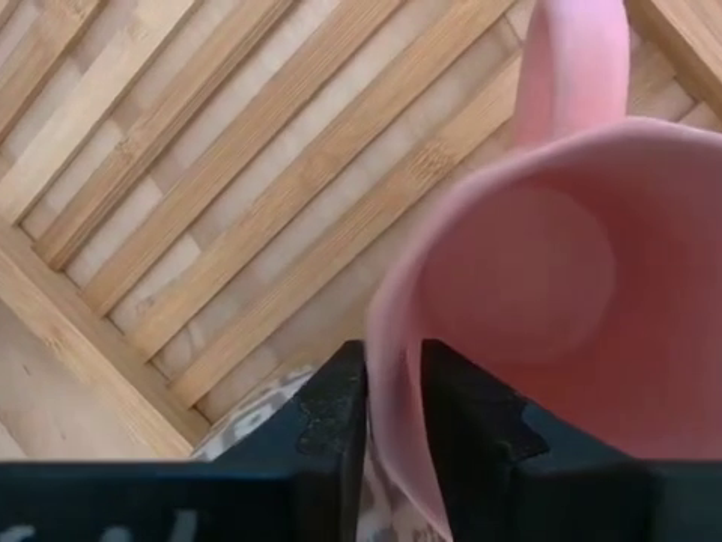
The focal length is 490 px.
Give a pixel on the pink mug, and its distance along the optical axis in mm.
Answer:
(581,301), 171 mm

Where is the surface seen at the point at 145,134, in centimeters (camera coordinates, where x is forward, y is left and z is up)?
(19.1, 8.6, 5.4)

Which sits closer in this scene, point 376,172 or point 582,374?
point 582,374

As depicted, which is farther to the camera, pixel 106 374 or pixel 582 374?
pixel 106 374

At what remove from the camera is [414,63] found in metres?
0.172

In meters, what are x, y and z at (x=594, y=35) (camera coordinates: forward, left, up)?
(0.088, -0.042, 0.042)

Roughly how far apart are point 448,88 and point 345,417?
0.138 m

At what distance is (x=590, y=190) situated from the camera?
0.142m

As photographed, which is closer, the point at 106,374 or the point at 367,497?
the point at 367,497

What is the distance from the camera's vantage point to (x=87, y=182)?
0.652ft

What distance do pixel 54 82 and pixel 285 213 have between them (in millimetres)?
108

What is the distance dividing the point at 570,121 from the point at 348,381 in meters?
0.062

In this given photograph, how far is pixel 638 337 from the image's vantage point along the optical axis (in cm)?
14.9

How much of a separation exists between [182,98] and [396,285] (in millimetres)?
142

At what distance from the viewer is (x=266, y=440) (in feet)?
0.203

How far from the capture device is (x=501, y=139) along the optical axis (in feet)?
0.568

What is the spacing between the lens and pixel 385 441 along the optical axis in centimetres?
8.9

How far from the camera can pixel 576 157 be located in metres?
0.088
